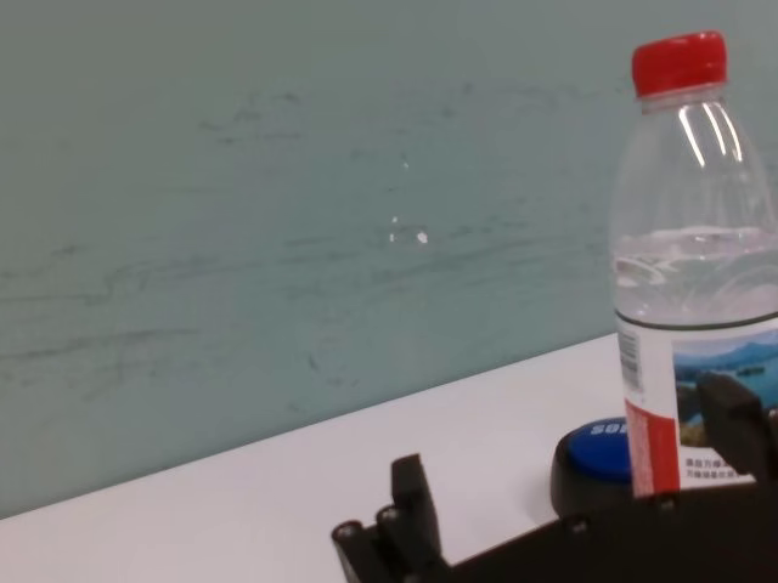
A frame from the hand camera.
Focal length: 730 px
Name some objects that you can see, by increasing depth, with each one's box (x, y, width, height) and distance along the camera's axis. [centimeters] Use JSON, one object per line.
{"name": "clear plastic water bottle", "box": [610, 32, 168, 464], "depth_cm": 26.2}
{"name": "blue and black button", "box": [551, 418, 81, 98], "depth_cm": 36.1}

